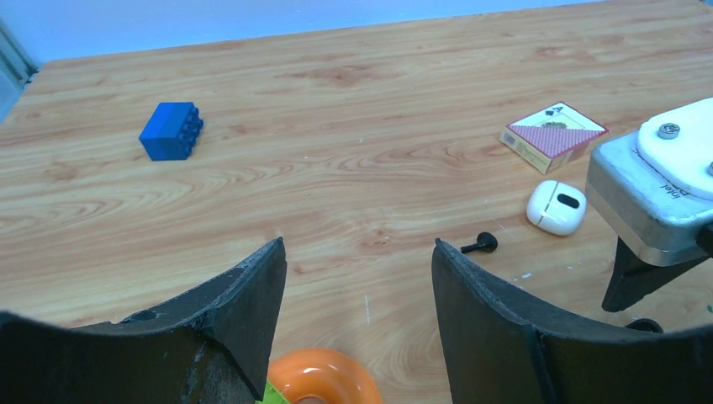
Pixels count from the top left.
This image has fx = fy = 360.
What depth does the camera see the point at (296,73) at in centimetres?
=> 50.6 centimetres
What depth does the camera see the point at (151,94) at in centimetres?
=> 47.9 centimetres
What depth does the camera see the point at (480,195) at in centimetres?
=> 35.0 centimetres
